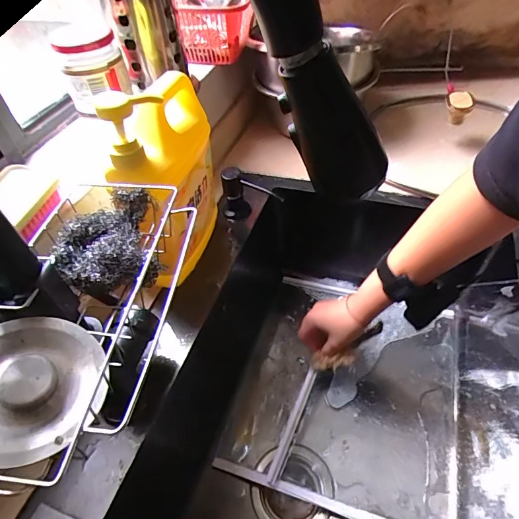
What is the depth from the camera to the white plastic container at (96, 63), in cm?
44.5
